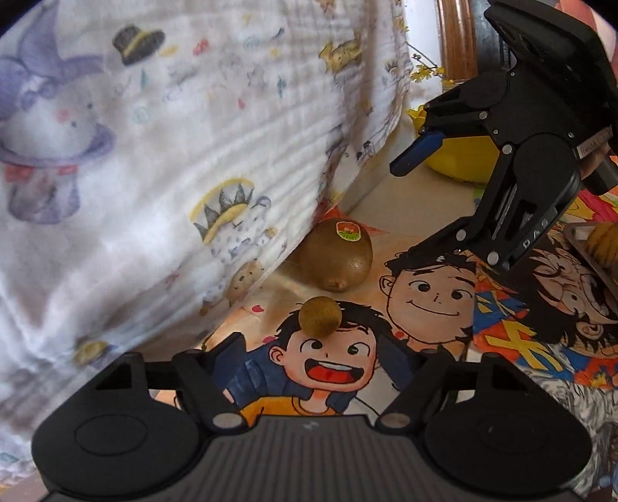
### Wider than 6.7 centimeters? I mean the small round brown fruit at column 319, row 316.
No

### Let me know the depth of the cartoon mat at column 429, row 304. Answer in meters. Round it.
~0.20 meters

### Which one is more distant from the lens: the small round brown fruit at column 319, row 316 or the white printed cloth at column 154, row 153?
The small round brown fruit

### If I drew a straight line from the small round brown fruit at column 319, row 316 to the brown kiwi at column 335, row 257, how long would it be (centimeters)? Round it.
~4 centimeters

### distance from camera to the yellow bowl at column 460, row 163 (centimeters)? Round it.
~35 centimeters

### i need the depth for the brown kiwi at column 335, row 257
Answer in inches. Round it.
~8 inches

